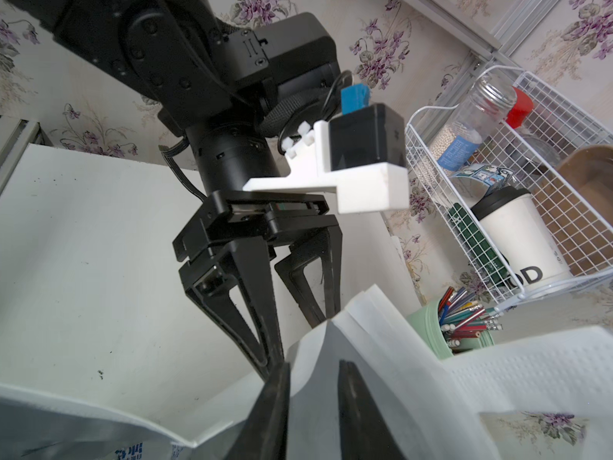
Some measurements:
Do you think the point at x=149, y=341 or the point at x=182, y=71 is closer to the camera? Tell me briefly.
The point at x=182, y=71, by the look of it.
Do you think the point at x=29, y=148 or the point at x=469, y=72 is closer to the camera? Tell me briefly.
The point at x=29, y=148, by the look of it.
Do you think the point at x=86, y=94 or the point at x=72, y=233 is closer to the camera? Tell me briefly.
The point at x=72, y=233, by the look of it.
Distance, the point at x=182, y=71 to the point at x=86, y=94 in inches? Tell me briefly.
Around 16.7 inches.
